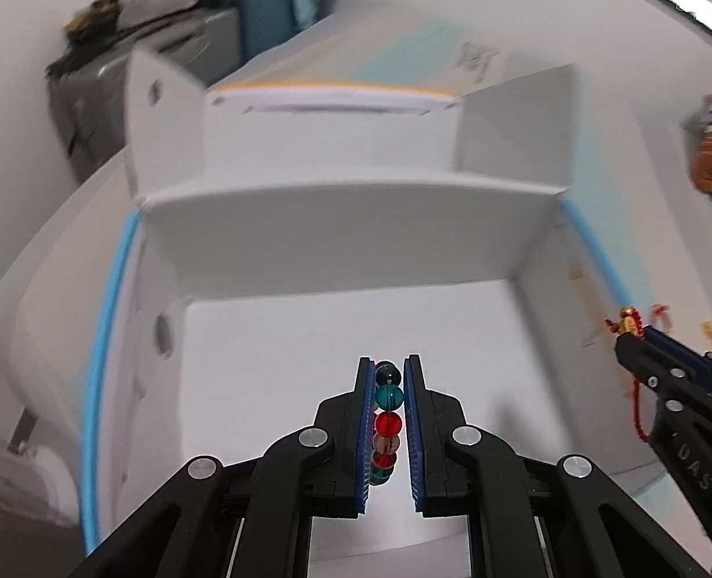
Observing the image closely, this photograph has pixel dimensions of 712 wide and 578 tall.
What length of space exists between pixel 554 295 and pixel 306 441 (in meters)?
0.278

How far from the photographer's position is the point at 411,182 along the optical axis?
23.8cm

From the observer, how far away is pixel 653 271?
0.387m

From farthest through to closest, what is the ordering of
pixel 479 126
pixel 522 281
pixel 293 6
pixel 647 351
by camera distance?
pixel 293 6, pixel 479 126, pixel 522 281, pixel 647 351

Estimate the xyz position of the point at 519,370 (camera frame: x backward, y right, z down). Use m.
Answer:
(-0.288, 0.144, 0.074)

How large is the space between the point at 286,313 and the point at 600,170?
2.076 feet

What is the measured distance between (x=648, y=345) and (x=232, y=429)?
10.88 inches

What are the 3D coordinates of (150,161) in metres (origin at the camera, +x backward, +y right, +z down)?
(-0.226, -0.158, -0.094)

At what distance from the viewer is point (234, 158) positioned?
41.5 cm

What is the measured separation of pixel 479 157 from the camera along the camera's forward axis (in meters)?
0.402

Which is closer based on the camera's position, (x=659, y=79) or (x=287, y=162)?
(x=287, y=162)

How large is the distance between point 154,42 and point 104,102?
0.166 m

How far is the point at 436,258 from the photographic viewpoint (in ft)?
1.004

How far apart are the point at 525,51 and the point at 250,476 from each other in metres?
1.274

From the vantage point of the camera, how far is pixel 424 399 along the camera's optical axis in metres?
0.094

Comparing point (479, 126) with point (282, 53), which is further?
point (282, 53)

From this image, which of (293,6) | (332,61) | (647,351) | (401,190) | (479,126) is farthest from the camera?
(293,6)

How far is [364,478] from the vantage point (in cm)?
7.0

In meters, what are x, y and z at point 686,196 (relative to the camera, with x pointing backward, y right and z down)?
(-0.570, 0.803, -0.230)

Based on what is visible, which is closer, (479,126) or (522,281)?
(522,281)

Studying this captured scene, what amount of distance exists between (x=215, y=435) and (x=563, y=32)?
4.328 feet

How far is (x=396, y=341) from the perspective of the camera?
30.0 centimetres

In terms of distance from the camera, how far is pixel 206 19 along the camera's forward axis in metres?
0.589
